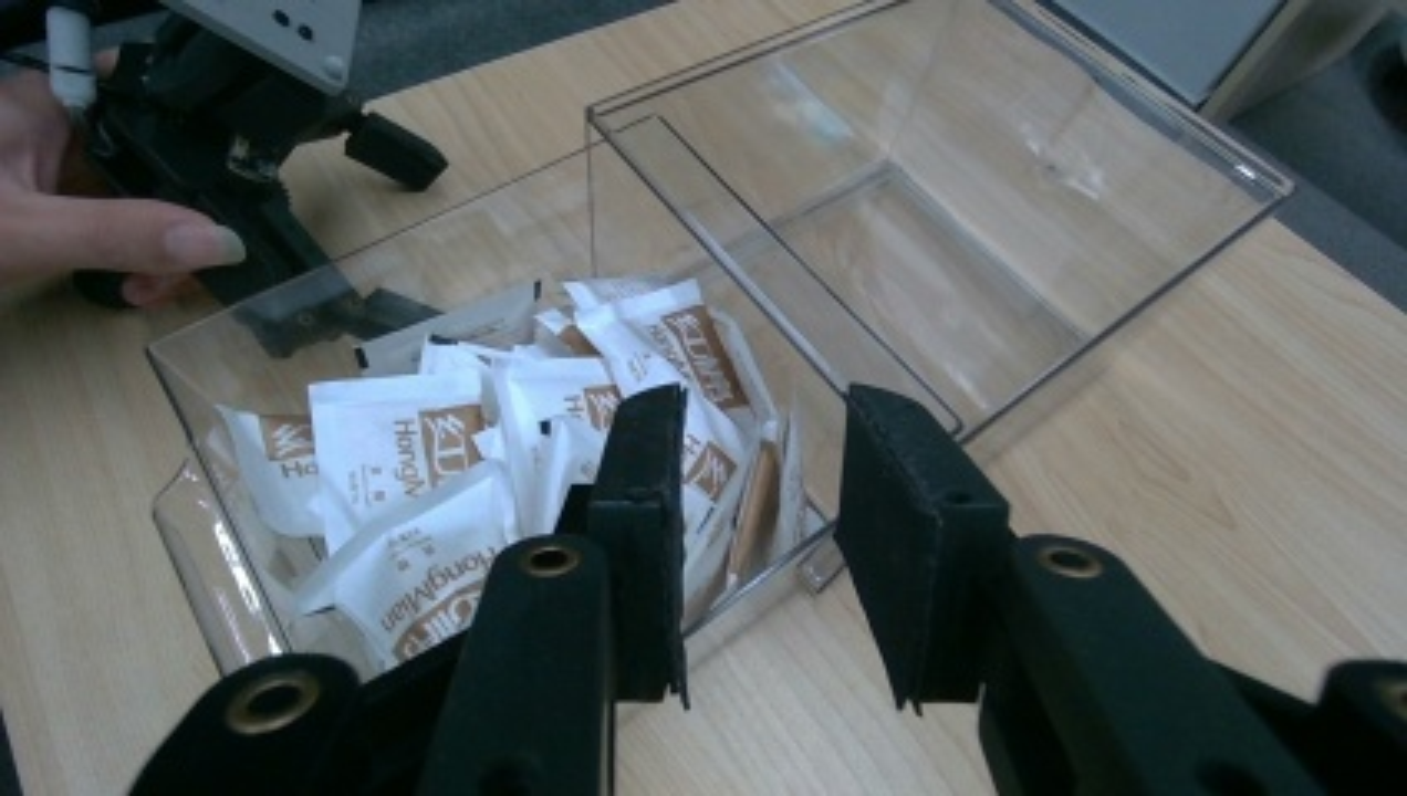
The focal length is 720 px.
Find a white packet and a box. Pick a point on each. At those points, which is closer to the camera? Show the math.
White packet: pixel (396, 422), depth ≈ 21.8 cm
Box: pixel (930, 197), depth ≈ 38.3 cm
Compare the depths: 21.8 < 38.3
Answer: white packet
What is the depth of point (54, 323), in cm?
29.8
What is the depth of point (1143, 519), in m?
0.301
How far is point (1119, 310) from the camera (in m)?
0.329
